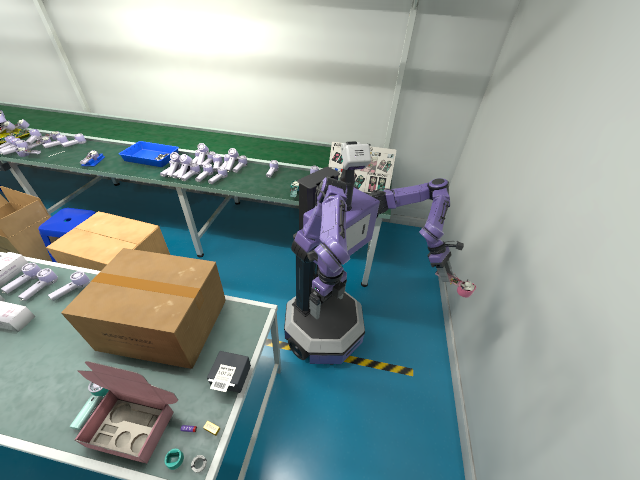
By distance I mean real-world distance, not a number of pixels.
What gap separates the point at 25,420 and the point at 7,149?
212.4cm

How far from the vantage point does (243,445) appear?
1.55 meters

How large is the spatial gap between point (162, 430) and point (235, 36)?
2465 millimetres

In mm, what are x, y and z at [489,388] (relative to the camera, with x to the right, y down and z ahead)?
(804, 705, 1430)

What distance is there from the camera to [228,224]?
288.4 centimetres

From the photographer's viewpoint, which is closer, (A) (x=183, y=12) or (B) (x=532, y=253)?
(B) (x=532, y=253)

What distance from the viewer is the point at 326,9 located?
201.7cm

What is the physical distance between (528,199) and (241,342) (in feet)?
4.66

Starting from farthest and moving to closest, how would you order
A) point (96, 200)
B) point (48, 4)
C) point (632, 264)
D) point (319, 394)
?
point (96, 200), point (48, 4), point (319, 394), point (632, 264)

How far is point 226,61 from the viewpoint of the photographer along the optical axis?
7.710 feet

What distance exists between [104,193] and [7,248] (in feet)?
3.79

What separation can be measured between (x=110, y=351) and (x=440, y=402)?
5.610 ft

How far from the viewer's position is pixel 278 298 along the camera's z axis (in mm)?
2260

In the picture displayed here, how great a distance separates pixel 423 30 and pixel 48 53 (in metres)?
3.08

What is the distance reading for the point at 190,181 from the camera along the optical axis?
6.660ft

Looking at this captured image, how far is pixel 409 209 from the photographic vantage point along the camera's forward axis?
2895 mm

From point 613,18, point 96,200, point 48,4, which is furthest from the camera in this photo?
point 96,200

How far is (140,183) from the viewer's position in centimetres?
332.7

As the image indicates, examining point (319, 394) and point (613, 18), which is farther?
point (319, 394)

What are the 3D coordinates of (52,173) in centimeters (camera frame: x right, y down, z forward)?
(-303.8, -75.5, 342.2)

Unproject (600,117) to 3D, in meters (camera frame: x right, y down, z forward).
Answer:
(0.938, -0.410, 1.007)

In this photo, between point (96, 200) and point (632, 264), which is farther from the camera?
point (96, 200)

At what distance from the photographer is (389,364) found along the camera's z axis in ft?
6.28
